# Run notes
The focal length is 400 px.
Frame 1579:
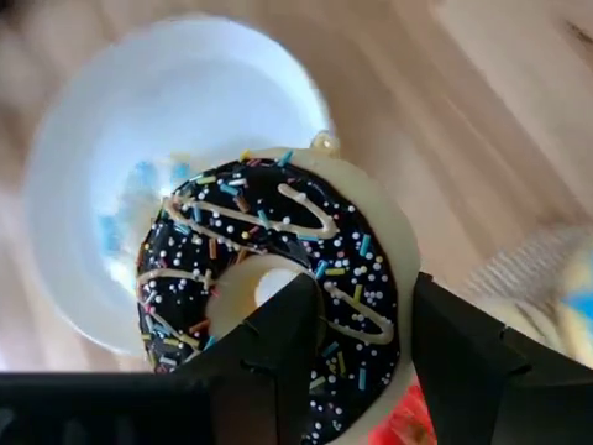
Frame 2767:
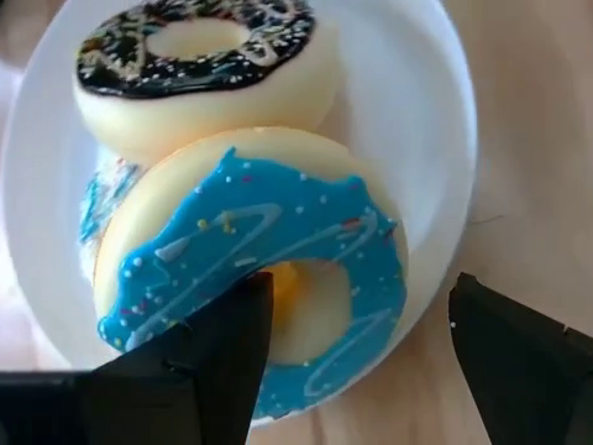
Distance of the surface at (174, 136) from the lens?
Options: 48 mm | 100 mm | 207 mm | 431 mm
100 mm
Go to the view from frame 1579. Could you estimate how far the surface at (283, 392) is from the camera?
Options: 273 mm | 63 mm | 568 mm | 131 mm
63 mm
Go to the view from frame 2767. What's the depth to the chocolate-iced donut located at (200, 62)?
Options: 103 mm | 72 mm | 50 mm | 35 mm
103 mm
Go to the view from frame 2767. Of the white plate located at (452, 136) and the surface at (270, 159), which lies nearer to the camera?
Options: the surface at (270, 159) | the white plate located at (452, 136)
the surface at (270, 159)
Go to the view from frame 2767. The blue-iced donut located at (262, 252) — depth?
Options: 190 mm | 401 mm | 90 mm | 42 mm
90 mm
